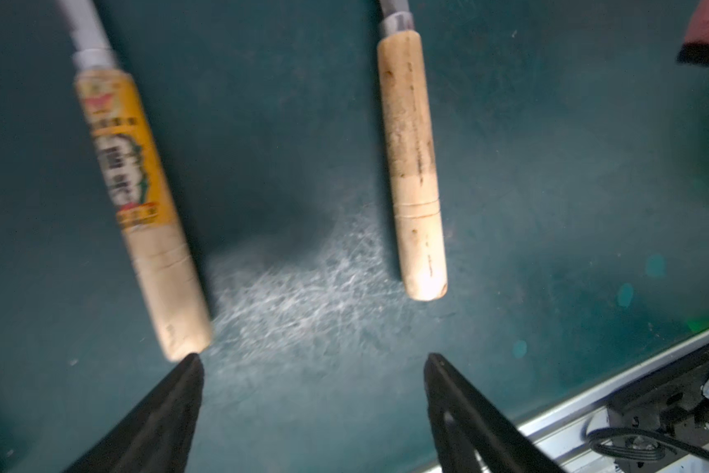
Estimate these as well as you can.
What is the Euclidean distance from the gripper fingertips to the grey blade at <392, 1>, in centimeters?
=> Approximately 16.2 centimeters.
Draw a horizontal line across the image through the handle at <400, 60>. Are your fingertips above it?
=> No.
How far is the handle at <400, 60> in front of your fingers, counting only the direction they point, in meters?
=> The handle at <400, 60>: 0.087 meters.
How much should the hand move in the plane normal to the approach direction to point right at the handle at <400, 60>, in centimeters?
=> It's 4.1 centimeters to the right and 9.1 centimeters up in the gripper's frame.
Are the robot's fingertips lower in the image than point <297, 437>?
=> No.
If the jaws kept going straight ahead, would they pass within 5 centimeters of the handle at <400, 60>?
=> no
